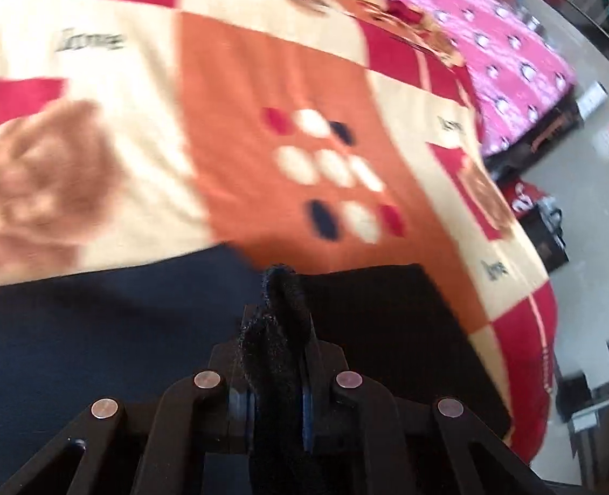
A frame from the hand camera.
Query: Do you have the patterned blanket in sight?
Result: yes
